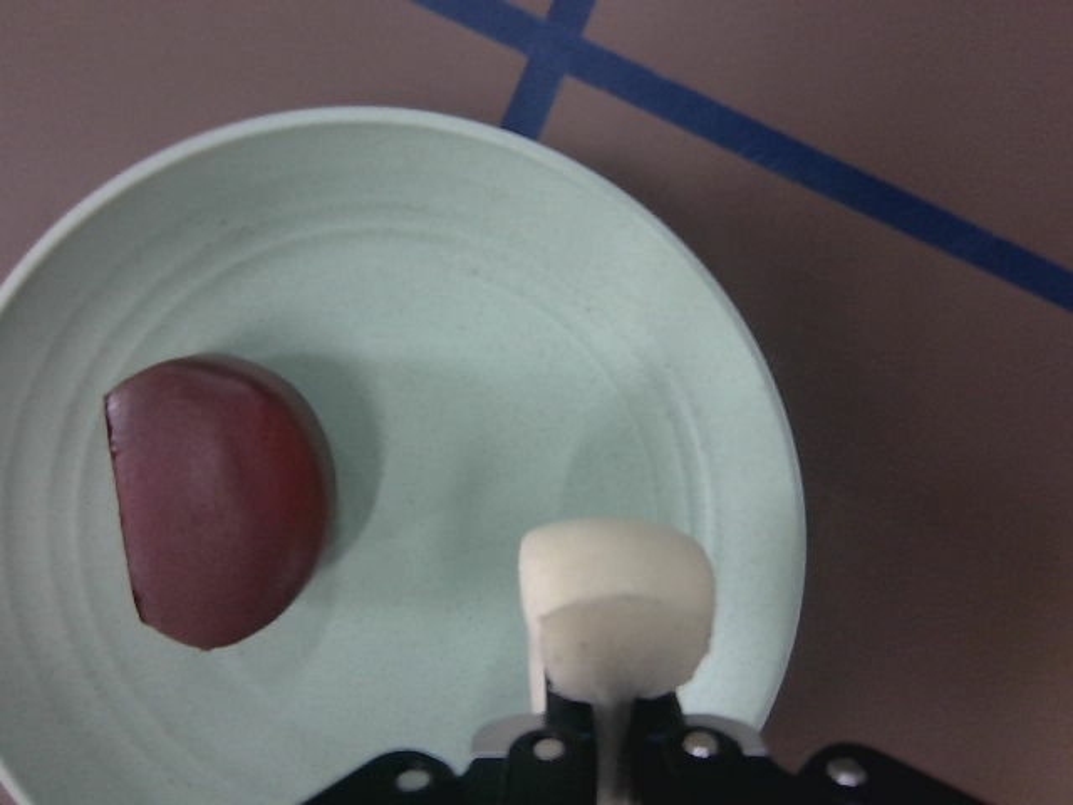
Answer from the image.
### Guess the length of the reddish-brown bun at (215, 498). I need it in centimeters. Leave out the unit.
6.5

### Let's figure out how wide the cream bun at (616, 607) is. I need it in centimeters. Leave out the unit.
3.6

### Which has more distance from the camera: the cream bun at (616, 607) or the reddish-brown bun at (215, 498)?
reddish-brown bun

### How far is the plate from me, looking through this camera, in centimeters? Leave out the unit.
19.5

